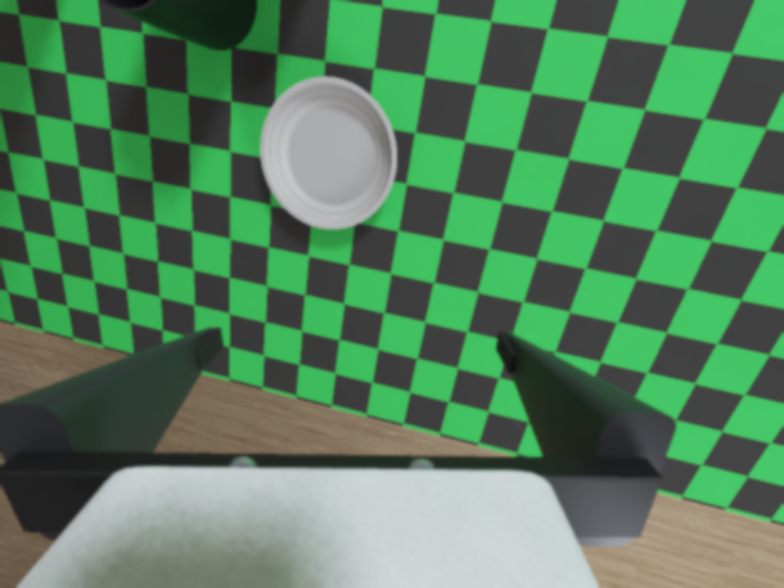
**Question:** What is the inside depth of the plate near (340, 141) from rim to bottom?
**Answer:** 1.4 centimeters

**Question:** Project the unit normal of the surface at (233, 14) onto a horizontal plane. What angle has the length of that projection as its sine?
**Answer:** 88°

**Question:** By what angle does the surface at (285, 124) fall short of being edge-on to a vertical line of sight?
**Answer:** 60°

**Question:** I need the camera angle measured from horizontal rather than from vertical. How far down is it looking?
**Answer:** 68°

